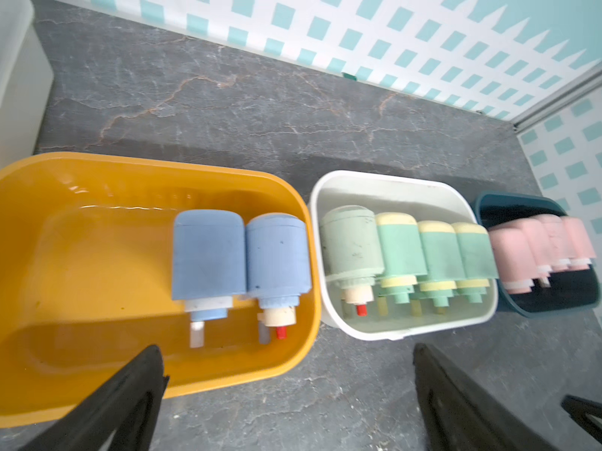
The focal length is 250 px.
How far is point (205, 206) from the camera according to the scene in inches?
10.40

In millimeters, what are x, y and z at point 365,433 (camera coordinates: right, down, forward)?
(66, 202, 273)

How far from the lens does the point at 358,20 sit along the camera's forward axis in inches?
15.17

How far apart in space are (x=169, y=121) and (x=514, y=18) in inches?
21.82

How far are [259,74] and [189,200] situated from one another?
0.228 meters

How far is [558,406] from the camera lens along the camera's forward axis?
39.9 centimetres

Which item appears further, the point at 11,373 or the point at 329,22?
the point at 329,22

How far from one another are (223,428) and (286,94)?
0.391 m

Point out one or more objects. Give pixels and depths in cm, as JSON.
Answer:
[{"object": "yellow bin", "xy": [39, 175], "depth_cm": 17.6}]

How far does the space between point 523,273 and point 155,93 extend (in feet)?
1.633

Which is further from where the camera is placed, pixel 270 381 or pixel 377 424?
pixel 377 424

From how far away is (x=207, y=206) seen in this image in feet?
0.869

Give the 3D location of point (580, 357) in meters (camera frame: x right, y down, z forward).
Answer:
(0.464, 0.206, 0.458)

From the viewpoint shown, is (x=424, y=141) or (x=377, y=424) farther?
(x=424, y=141)

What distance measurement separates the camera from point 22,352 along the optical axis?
0.591 feet

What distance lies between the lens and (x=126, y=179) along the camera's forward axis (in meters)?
0.208

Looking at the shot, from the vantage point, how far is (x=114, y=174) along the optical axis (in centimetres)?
20.0

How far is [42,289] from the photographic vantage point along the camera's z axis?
19.6 centimetres
